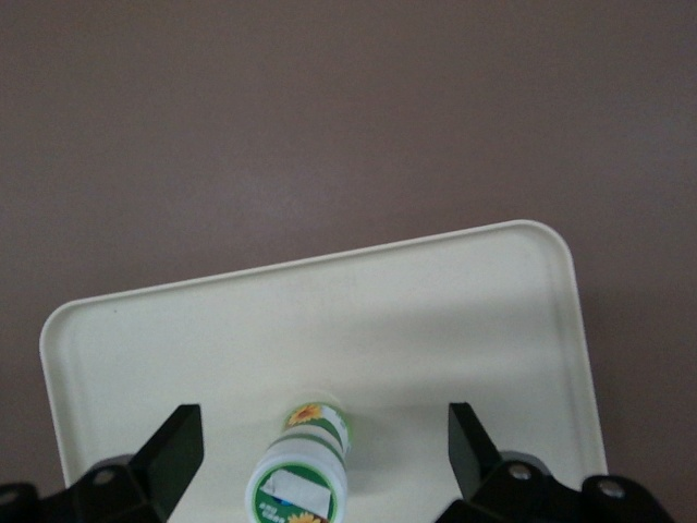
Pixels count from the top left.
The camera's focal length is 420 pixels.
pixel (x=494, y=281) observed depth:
297mm.
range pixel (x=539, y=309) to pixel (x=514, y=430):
89mm.
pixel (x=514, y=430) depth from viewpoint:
299mm.
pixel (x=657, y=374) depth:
295mm.
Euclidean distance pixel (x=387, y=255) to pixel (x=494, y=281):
79mm.
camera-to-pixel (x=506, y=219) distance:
299mm.
